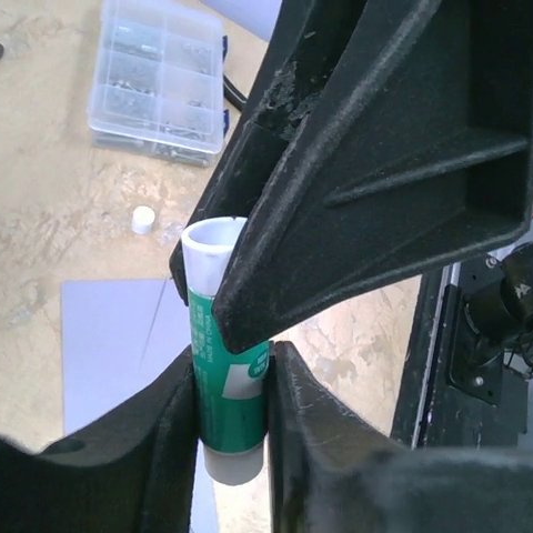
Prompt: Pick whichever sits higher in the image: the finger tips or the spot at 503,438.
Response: the finger tips

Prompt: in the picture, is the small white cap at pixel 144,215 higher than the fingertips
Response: yes

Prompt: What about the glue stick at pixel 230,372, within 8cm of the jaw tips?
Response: yes

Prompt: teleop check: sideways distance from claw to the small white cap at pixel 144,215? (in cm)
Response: left by 10.9cm

